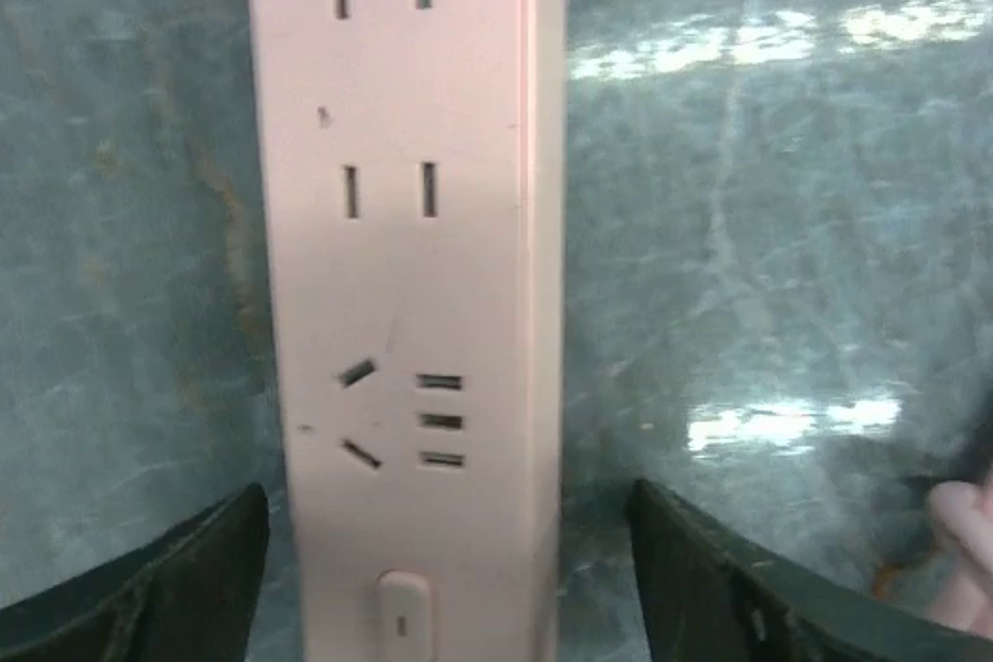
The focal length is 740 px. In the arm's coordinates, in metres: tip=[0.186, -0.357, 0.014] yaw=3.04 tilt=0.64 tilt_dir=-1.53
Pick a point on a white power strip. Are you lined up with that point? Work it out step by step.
White power strip: at (411, 67)
Spot straight below the gripper: (448, 502)
Error right in the picture ≈ -0.001 m
Error up in the picture ≈ 0.075 m
Picture right, in the arm's axes = (cos(yaw), sin(yaw)) = (cos(3.04), sin(3.04)) = (-0.995, 0.101)
Picture up, in the arm's axes = (-sin(yaw), cos(yaw)) = (-0.101, -0.995)
Move = error right × picture right + error up × picture up = -0.001 × (-0.995, 0.101) + 0.075 × (-0.101, -0.995) = (-0.007, -0.075) m
New position = tip + move = (0.186, -0.357) + (-0.007, -0.075) = (0.179, -0.432) m
Distance to move = √((-0.007)² + (-0.075)²) = 0.075 m
Lined up (within 0.02 m)? 0.075 ≥ 0.02, so no
